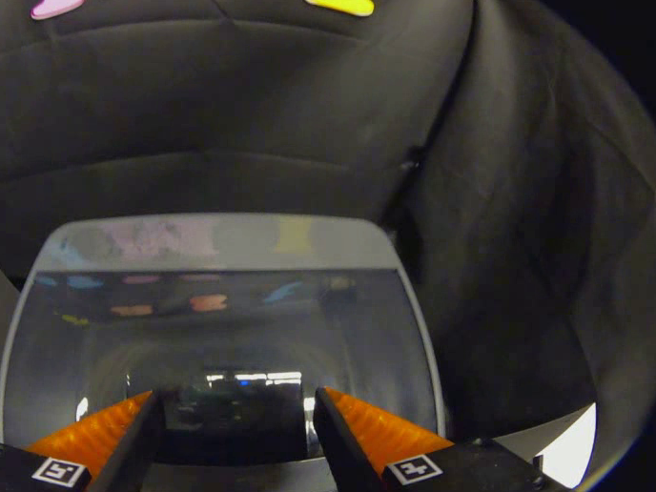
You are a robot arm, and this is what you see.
Tell me if pixel 438,274 is nearer to the camera than 50 centimeters. No.
how far away is pixel 438,274 from pixel 356,190
A rough figure will do. Tell me briefly. Pixel 356,190 and pixel 438,274 are 28 centimeters apart.
pixel 121,128 or pixel 356,190 nearer to camera
Answer in a sentence. The nearer to the camera, of pixel 121,128 and pixel 356,190, is pixel 121,128.
In this picture, how far from the camera is pixel 423,246? A rough figure will do. Tell me briefly. The z-distance from the camera to pixel 423,246 is 69 centimeters.
Depth of pixel 352,481 from the viewer? A rough figure will do. Tell me briefly. The scene depth at pixel 352,481 is 7 centimeters.
From the viewpoint of this shot, is pixel 449,299 under 110 centimeters away? Yes.
